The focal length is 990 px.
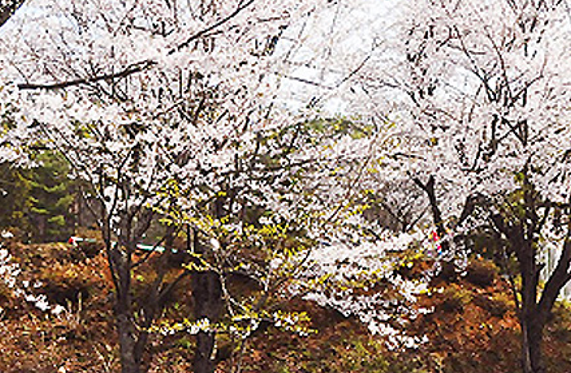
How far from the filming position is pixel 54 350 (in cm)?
1711

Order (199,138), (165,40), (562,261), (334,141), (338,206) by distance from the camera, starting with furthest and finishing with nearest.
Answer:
(562,261) > (334,141) > (338,206) > (199,138) > (165,40)

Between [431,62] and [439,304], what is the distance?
20.1 feet

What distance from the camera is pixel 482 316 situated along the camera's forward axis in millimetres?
21676

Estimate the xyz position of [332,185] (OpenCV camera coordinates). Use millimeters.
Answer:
(691, -21, 14580)

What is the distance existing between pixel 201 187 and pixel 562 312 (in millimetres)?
14095

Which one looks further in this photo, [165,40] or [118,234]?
[118,234]

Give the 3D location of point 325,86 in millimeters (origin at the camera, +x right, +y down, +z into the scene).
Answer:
(577, -1439, 14193)

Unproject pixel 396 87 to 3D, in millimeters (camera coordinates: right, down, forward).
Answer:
(2011, -1795, 17845)

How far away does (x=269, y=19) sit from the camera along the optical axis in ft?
32.3

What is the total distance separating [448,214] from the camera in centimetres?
2169

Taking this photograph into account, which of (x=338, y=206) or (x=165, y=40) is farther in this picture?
(x=338, y=206)

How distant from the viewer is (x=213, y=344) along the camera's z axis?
12.7 meters

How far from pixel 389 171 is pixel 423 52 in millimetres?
2716

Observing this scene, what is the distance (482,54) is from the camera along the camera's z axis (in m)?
16.8

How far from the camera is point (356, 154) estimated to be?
13.7 m

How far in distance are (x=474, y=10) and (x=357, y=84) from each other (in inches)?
97.0

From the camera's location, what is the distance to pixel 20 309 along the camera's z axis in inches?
766

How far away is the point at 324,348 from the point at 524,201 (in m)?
5.32

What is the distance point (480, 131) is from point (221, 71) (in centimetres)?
626

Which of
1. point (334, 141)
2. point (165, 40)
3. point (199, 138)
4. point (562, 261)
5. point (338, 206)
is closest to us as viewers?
point (165, 40)

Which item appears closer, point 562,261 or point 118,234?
point 118,234

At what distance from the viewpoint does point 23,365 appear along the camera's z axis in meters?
13.6
